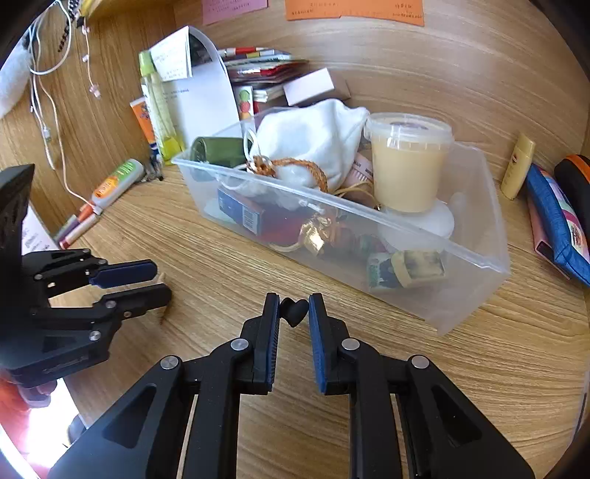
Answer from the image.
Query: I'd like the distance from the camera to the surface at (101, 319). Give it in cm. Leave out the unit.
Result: 9.3
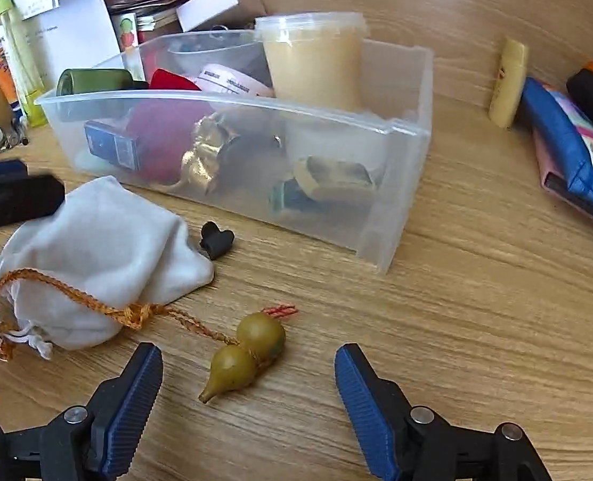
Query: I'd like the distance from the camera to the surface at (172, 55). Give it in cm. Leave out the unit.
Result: 28.7
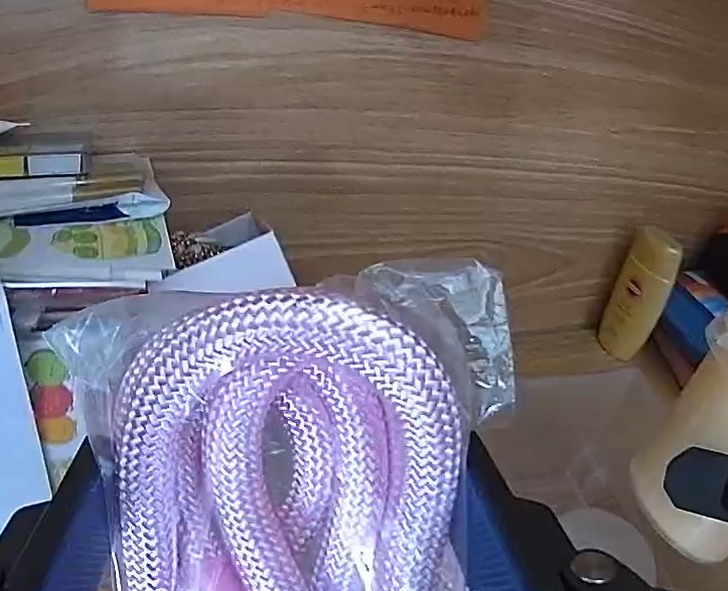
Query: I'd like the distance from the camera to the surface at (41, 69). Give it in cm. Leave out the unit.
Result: 25.4
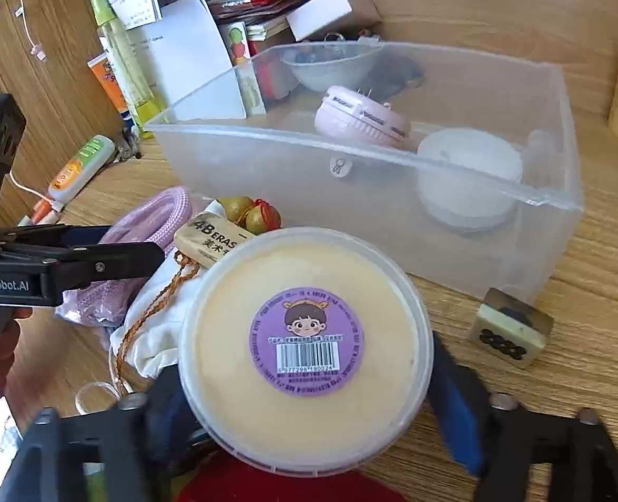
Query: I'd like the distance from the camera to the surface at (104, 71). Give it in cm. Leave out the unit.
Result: 34.0
